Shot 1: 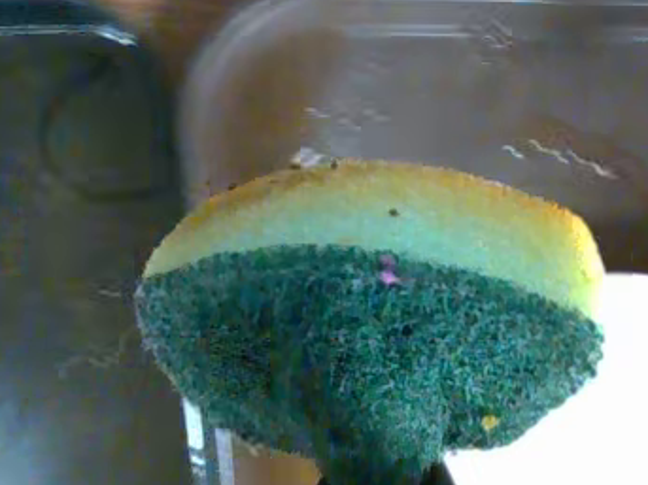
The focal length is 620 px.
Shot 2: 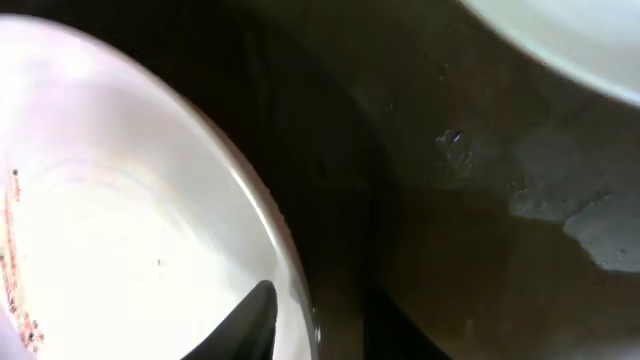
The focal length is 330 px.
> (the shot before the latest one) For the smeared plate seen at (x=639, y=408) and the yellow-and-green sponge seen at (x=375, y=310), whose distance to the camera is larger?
smeared plate
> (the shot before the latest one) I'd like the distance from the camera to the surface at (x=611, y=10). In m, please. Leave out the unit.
0.213
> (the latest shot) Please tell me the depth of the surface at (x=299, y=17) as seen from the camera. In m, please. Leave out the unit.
0.093
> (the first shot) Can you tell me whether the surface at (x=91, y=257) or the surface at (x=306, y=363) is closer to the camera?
surface at (x=306, y=363)
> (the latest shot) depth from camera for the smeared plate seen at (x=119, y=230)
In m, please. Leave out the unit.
0.123
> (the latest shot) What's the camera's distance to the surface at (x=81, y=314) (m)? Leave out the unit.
0.137
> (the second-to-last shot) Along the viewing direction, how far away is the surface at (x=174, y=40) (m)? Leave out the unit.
0.206
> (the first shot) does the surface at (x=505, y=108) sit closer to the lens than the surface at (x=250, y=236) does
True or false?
false
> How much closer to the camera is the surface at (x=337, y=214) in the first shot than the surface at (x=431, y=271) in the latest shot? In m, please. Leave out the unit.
0.021
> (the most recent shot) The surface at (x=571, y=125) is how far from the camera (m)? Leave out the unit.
0.079
